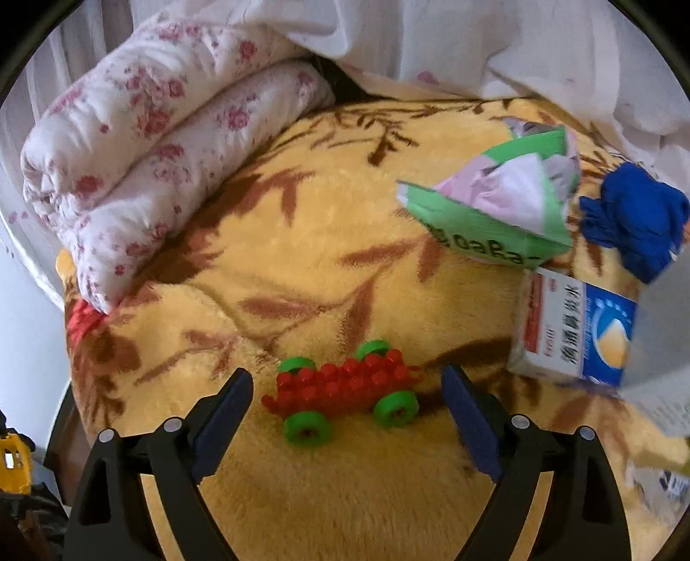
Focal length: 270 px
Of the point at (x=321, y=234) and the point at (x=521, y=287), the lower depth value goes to the point at (x=521, y=287).
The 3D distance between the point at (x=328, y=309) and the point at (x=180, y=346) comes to 10.7 centimetres.
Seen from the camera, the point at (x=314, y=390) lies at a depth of 10.3 centimetres.
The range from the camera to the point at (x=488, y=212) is 9.1 centimetres.
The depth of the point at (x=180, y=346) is 15.3 centimetres.
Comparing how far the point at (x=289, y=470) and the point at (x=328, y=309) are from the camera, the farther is the point at (x=328, y=309).
